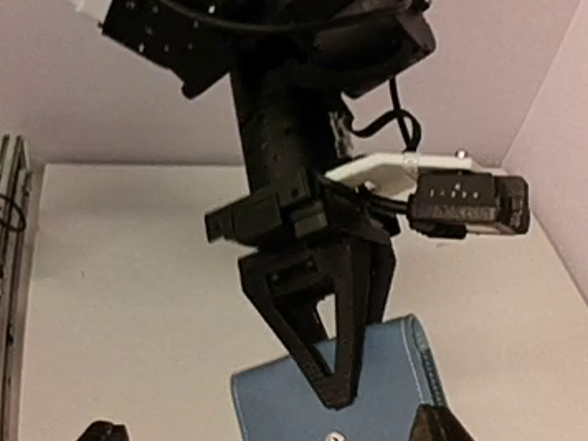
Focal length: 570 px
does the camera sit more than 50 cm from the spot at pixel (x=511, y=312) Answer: yes
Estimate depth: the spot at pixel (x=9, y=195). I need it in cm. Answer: 63.9 cm
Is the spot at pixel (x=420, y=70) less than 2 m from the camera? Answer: yes
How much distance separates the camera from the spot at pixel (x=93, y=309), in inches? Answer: 22.5 in
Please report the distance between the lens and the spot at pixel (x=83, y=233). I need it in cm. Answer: 63.8 cm
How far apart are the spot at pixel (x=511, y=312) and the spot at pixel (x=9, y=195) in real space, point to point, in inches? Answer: 25.3 in
